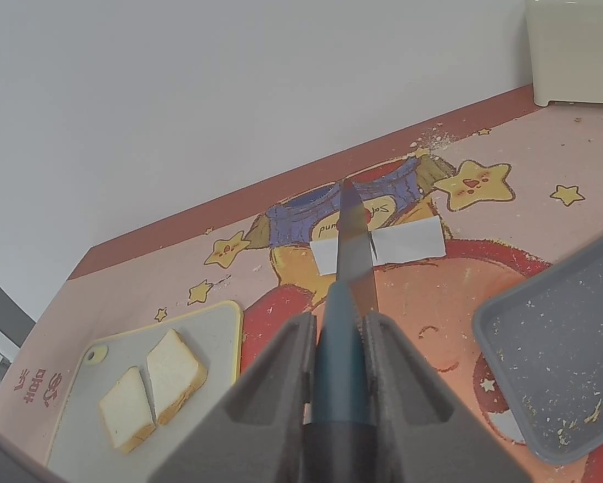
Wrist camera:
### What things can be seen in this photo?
Two pieces of bread, a pale board, a grey tray, a white paper-like strip, a long blade-like tool in the gripper, part of a cream-coloured object and a cartoon-patterned table covering.

### What's the distance from my viewpoint to the point at (x=126, y=251)?
about 533mm

### What's the depth of the point at (x=308, y=197) in this frame?
about 384mm

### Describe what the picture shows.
A gripper holds a long, pointed blade-like tool over a table with a colourful cartoon design, with bread on a board to the left and a grey tray to the right.

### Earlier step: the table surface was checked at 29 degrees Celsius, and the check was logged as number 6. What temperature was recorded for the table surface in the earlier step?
29 degrees Celsius

### what is distance of the bread halves at (x=174, y=375) to the camera
about 241mm

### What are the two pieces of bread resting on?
A pale board with a yellow edge

### Tell me the distance from the camera to the point at (x=568, y=338).
about 126mm

